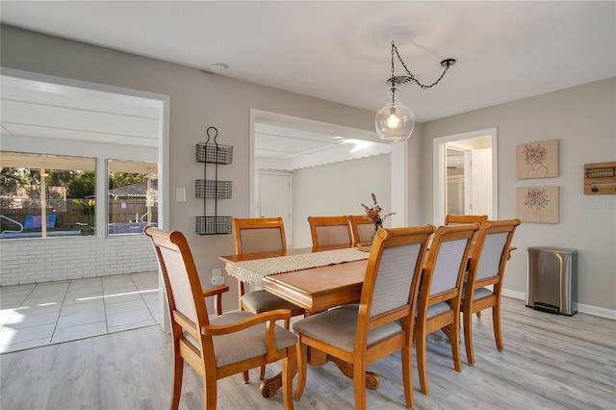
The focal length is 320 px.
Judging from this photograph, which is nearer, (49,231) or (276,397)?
(276,397)

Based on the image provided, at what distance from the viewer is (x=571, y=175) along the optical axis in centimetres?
352

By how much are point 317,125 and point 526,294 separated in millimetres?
3138

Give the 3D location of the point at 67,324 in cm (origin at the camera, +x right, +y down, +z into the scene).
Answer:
(-233, 116, 306)

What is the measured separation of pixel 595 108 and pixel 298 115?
10.5 ft

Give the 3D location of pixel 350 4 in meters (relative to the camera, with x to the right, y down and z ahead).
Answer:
(0.28, -1.31, 2.06)

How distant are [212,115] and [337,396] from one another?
265 centimetres

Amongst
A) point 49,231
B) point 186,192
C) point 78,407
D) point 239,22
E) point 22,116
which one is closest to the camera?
point 78,407

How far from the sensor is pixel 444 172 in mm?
4867

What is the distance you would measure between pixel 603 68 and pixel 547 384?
2.97m

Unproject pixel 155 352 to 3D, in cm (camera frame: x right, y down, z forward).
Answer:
(-120, 116, 247)

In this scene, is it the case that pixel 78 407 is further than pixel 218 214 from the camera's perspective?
No

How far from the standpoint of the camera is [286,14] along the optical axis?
2180 millimetres

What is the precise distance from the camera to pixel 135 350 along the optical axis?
2510mm

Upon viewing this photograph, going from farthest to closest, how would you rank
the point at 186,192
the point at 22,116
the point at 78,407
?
the point at 22,116 → the point at 186,192 → the point at 78,407

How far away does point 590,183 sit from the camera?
336 cm

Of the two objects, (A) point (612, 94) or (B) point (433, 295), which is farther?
(A) point (612, 94)

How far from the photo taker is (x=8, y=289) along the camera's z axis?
14.7 feet

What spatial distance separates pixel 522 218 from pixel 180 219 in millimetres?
3956

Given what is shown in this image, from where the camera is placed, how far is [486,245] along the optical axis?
2.27 meters

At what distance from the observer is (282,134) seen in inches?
208

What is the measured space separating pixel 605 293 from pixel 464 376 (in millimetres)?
2361

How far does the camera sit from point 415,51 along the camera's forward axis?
2670mm
